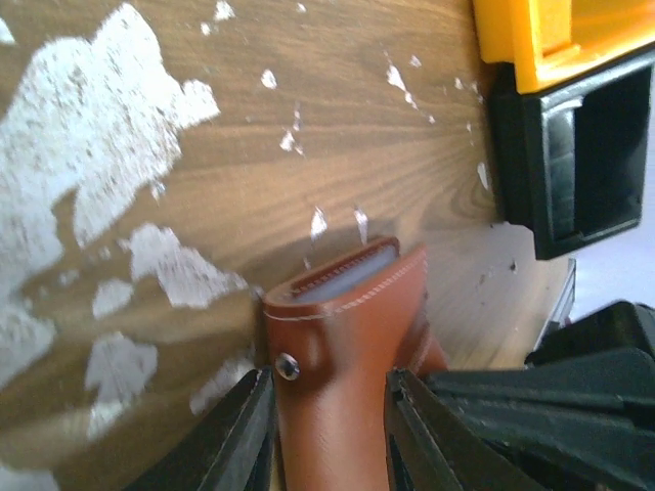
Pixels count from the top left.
For the spot at pixel 628,221 and the spot at pixel 18,320, how much farther from the camera is the first?
Answer: ~19.7 centimeters.
Taking depth into account, what's the distance between the spot at pixel 132,114 and the spot at pixel 18,320?
Answer: ~4.0 centimeters.
What is the depth value of the spot at pixel 132,114?
Answer: ~7.4 centimeters.
How far off is the spot at pixel 616,141 from whoever took this picture?
Answer: ~31.1 centimeters.
